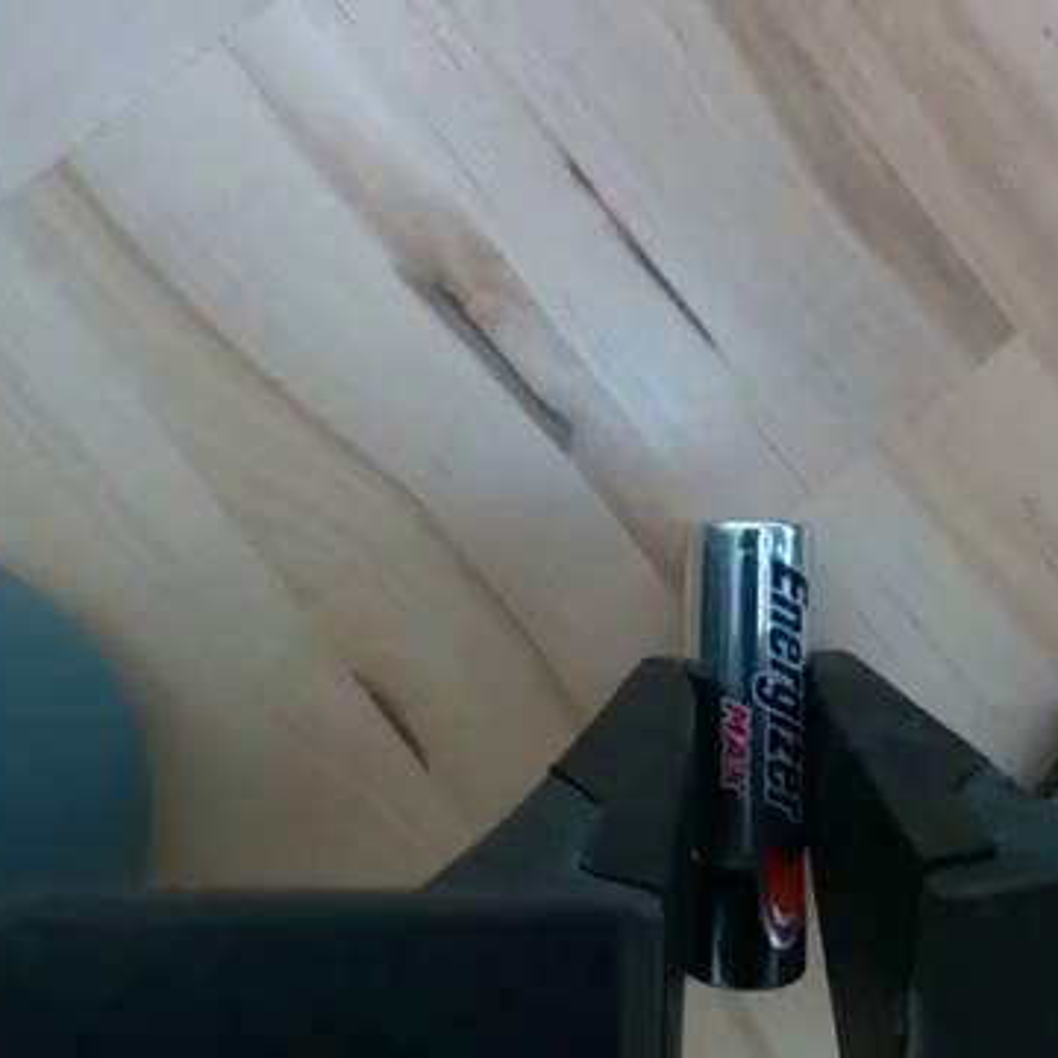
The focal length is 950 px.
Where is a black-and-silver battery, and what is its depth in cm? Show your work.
Pixel: (750, 556)
Edge pixels: (747, 521), (747, 988)
Apparent size = 988 - 521 = 467 px
Real size ≈ 4.5 cm
Distance = focal length × real size / apparent size = 950 × 4.5 / 467 = 9.2 cm
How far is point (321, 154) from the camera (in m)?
0.11
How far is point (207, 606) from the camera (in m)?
0.11
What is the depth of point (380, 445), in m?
0.11
